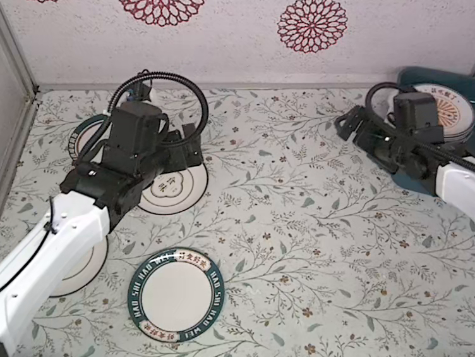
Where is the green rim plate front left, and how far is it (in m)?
(175, 281), 0.907 m
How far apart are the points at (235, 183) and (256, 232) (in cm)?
12.9
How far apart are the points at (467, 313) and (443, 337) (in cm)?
7.0
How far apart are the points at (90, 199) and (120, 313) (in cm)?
41.0
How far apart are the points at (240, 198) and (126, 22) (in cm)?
50.5
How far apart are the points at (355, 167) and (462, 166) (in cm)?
46.9
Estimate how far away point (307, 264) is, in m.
0.931
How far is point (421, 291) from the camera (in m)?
0.895
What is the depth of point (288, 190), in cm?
104.4
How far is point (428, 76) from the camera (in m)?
1.217
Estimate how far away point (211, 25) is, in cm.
116.4
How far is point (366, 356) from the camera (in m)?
0.823
